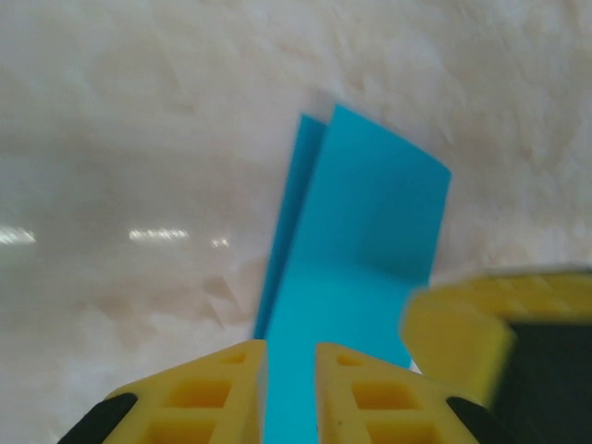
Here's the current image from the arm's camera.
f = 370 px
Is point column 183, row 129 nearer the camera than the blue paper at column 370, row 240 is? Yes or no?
yes
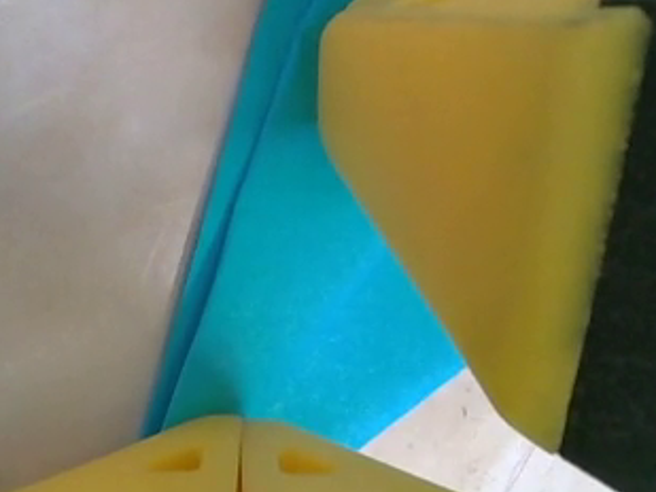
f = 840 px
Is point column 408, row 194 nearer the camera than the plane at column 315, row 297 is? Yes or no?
yes
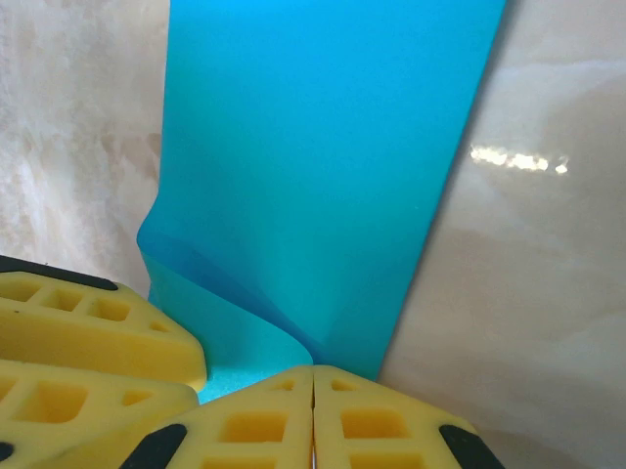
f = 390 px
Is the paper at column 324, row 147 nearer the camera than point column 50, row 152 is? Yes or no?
yes
